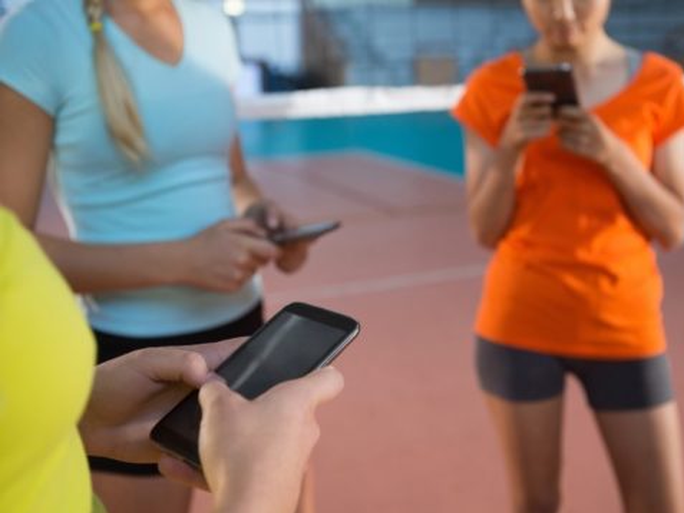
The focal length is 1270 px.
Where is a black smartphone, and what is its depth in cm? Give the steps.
Pixel: (261, 367)
Edges: (157, 444), (342, 314)
Apparent size = √((342 - 157)² + (444 - 314)²) = 226 px
Actual size ≈ 11.1 cm
Distance = focal length × actual size / apparent size = 1270 × 11.1 / 226 = 62.4 cm
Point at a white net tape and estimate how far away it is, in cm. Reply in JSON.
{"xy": [449, 93], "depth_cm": 452.5}
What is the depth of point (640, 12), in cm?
541.6
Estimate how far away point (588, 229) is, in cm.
81.7
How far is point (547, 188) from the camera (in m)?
0.825
